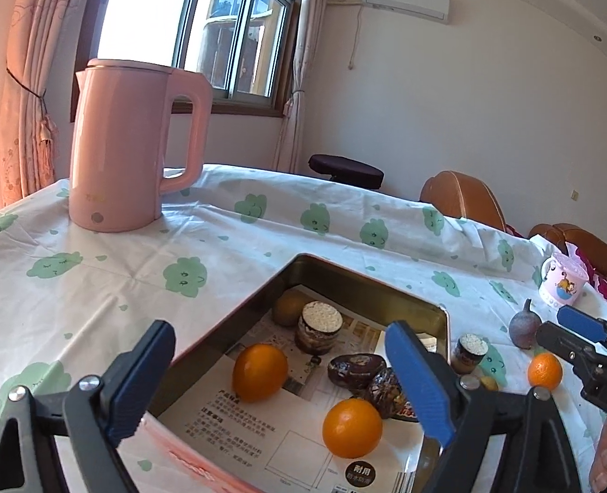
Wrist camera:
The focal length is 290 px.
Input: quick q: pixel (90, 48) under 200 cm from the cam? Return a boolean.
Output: true
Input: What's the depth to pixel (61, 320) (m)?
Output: roughly 0.164 m
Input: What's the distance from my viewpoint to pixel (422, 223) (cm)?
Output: roughly 45.3 cm
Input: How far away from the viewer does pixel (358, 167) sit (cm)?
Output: roughly 218.3 cm
